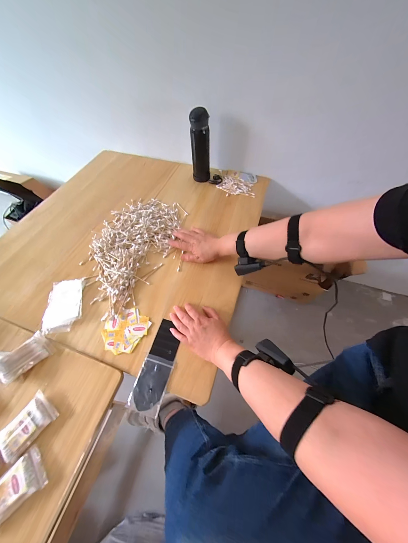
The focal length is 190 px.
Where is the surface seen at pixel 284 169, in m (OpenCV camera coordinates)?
(0.314, -0.397, 0.727)

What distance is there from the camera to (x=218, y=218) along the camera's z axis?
641mm

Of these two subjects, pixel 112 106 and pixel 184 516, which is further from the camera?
pixel 112 106

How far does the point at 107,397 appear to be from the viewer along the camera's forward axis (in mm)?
380

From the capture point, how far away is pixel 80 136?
39.16 inches

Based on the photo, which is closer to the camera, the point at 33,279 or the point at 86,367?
the point at 86,367

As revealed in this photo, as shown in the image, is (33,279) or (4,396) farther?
(33,279)

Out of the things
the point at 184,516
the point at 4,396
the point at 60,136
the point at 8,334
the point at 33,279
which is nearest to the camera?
the point at 184,516

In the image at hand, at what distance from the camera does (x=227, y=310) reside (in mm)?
471

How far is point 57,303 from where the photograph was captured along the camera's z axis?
0.48 meters

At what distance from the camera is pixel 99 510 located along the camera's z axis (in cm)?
63.1

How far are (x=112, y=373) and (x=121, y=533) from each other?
638mm

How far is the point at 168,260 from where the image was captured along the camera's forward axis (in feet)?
1.81

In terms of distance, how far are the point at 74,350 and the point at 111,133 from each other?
102.3 cm

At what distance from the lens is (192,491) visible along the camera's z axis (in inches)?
9.98

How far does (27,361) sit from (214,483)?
42.2 centimetres

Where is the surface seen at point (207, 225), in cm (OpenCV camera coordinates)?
(1.2, -15.5, 62.7)

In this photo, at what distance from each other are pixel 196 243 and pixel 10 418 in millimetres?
531

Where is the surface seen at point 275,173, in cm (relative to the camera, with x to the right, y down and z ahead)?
(29.4, -40.5, 77.2)

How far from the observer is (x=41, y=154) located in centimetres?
113.2

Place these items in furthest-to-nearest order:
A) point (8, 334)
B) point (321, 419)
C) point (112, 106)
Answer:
point (112, 106)
point (8, 334)
point (321, 419)

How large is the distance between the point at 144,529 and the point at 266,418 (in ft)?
2.59

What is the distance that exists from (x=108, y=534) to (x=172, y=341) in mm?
738
